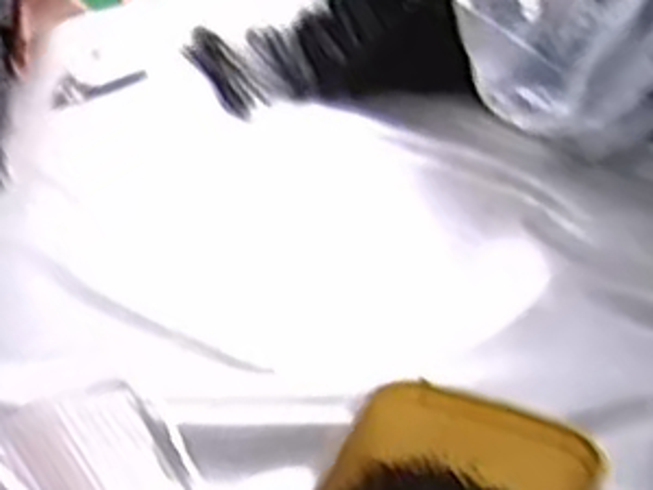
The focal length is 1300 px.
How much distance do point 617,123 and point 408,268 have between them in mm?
247

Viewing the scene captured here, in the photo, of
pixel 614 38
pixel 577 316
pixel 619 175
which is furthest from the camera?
pixel 619 175

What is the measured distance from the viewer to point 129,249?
3.757 feet

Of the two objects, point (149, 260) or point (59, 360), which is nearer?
point (59, 360)

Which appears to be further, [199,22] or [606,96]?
[199,22]

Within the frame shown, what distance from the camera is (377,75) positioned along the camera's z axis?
134.5 cm

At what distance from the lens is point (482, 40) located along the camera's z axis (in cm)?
124.9

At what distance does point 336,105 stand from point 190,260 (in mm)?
264

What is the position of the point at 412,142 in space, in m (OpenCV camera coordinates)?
(0.082, -0.099, 1.267)

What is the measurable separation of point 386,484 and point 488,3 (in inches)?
25.68

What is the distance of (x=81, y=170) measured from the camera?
1.201m

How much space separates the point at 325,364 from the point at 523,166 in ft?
1.015

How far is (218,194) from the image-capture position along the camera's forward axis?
1.208 meters

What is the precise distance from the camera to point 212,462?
0.878 meters

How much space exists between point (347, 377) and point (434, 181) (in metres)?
0.251

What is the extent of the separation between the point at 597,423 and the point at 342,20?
1.930 feet

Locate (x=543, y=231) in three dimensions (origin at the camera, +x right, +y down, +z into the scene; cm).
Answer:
(19.4, -1.2, 118.4)

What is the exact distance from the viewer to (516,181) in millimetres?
1226

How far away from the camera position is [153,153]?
4.051ft

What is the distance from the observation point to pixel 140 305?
3.645 feet

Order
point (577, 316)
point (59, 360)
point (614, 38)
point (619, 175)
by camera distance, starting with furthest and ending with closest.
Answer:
point (619, 175) > point (614, 38) > point (577, 316) > point (59, 360)

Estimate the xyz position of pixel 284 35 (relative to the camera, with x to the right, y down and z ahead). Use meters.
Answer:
(-0.047, -0.230, 1.436)
